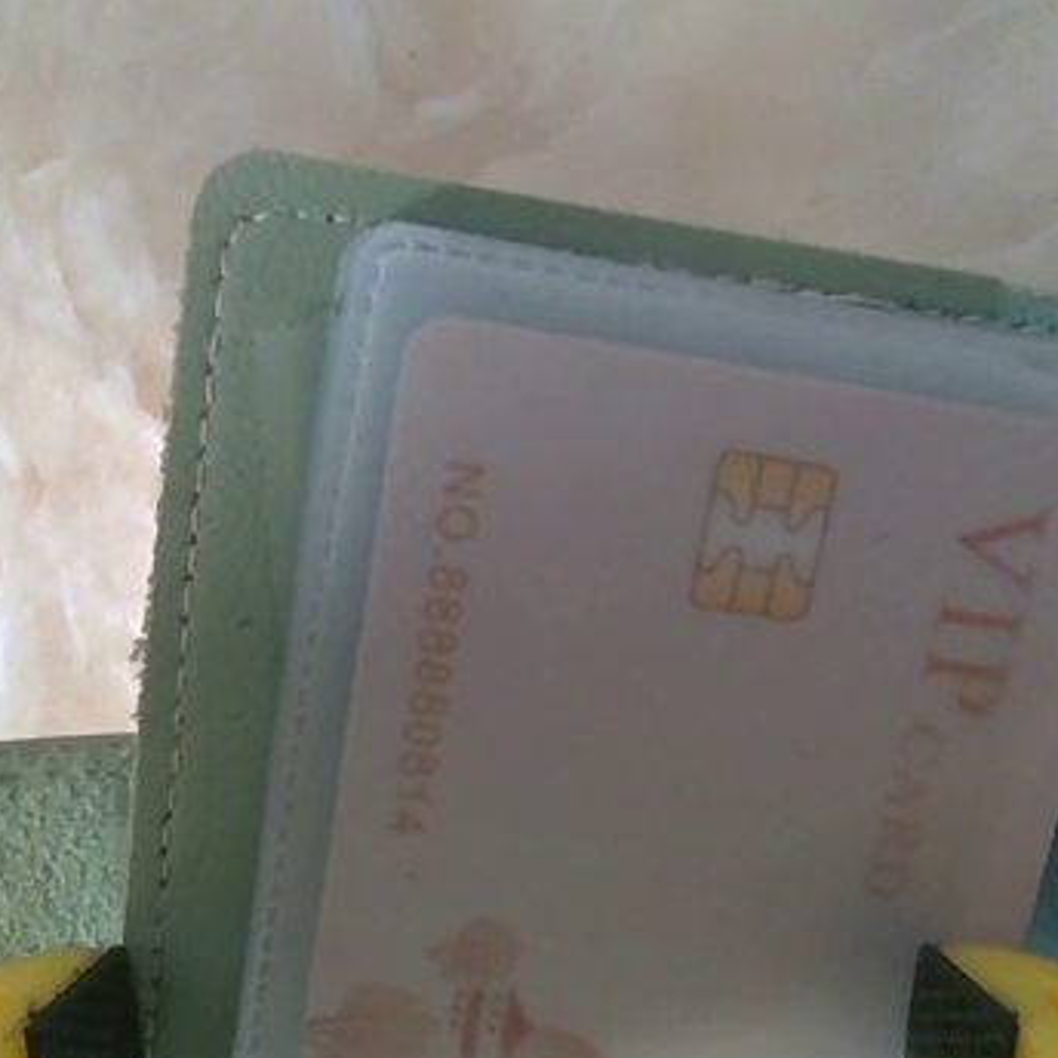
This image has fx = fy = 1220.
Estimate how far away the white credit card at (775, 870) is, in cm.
8.9
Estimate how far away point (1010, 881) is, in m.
0.087
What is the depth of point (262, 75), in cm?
20.1
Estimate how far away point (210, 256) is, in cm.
8.0
